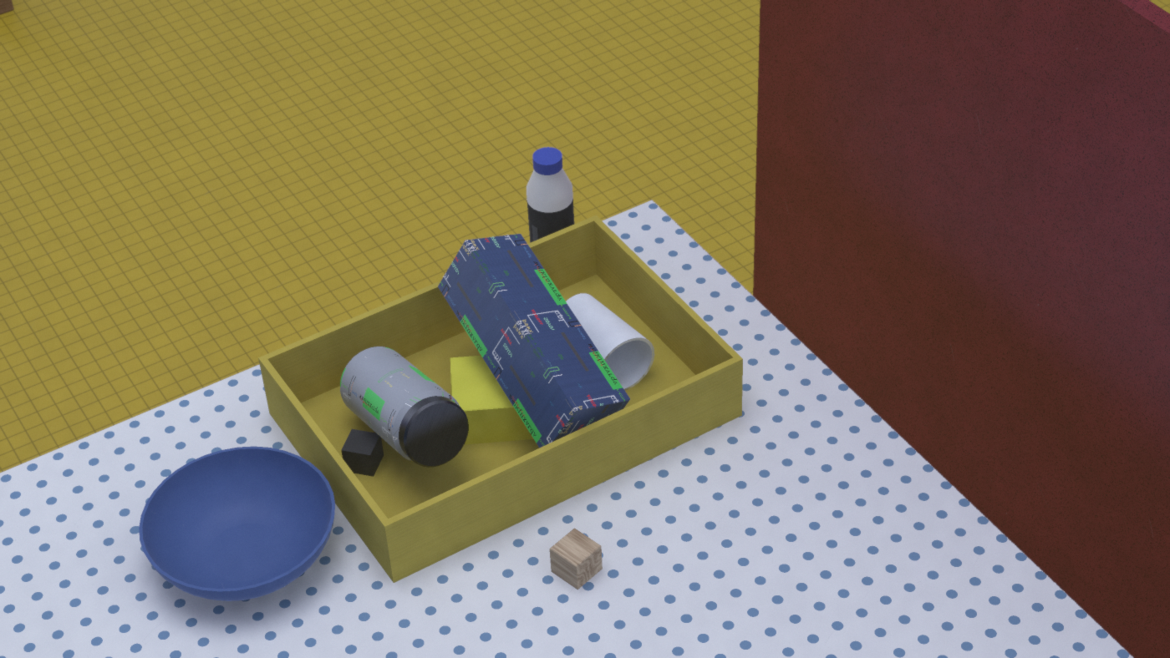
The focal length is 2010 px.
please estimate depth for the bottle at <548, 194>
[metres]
Roughly 2.05 meters.
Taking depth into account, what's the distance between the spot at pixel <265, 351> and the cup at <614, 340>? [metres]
Roughly 1.19 meters in a straight line.
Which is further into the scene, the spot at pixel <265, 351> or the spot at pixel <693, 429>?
Farther: the spot at pixel <265, 351>
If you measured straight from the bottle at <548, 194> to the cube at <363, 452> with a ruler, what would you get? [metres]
Straight line: 0.35 meters.
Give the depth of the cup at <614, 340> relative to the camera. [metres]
Roughly 1.93 meters from the viewpoint.
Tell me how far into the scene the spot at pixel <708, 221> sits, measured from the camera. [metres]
About 3.20 meters.
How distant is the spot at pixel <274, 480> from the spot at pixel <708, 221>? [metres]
Roughly 1.45 meters in a straight line.
